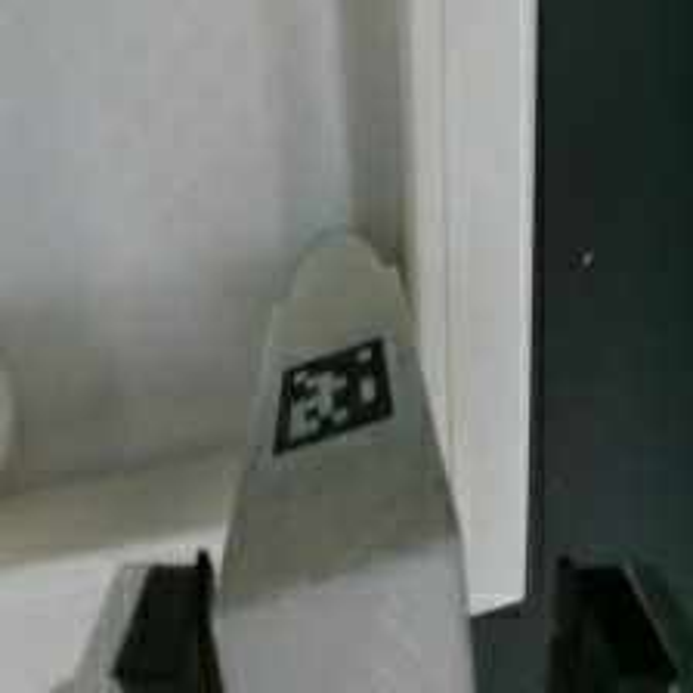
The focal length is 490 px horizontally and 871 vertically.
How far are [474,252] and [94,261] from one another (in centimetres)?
10.3

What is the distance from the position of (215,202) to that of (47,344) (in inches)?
2.14

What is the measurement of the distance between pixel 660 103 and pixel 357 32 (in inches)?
3.48

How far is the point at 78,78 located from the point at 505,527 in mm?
131

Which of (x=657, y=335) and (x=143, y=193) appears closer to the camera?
(x=143, y=193)

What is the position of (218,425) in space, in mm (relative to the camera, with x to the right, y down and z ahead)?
(-40, 14, 148)

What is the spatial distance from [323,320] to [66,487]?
93mm

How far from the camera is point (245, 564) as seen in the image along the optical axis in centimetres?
6.3

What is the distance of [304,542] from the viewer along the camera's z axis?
2.52 inches

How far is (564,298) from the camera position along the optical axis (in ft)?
0.495

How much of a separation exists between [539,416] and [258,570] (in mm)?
121

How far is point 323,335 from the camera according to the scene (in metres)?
0.103

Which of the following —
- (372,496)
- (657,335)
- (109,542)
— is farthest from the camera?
(657,335)

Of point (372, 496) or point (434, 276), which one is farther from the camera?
point (434, 276)

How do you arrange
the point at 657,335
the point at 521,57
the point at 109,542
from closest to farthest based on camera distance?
1. the point at 521,57
2. the point at 109,542
3. the point at 657,335

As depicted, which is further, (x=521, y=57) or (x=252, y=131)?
(x=252, y=131)

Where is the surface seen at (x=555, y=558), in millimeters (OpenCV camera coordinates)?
(71, 42, 170)

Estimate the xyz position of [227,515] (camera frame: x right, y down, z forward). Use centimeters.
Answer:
(-3.3, 2.6, 13.0)

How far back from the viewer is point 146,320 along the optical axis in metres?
0.141

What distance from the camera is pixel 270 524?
6.7 cm

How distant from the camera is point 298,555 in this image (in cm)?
6.3

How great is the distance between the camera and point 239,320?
0.142 metres

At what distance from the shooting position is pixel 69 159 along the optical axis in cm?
13.1
